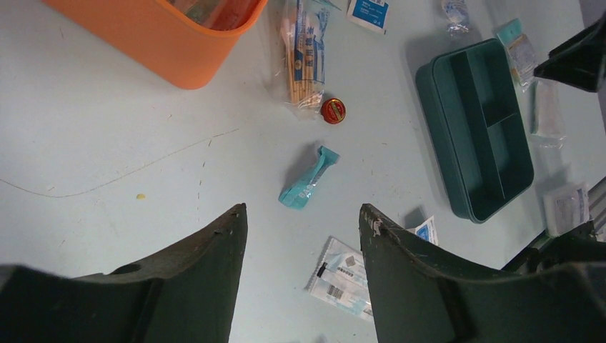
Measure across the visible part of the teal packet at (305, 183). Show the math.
Actual size ≈ 7.0 cm
Endpoints: (287, 206), (333, 151)
Size in pixels = √((333 − 287)² + (206 − 151)²) = 72 px
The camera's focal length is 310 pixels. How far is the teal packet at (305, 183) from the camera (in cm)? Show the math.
Distance = focal length × actual size ÷ size in pixels = 310 × 7.0 ÷ 72 = 30.1 cm
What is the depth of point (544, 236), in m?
0.503
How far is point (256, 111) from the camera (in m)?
0.283
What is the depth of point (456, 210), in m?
0.394
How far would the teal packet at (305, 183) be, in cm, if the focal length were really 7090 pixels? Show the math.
Distance = focal length × actual size ÷ size in pixels = 7090 × 7.0 ÷ 72 = 689.3 cm
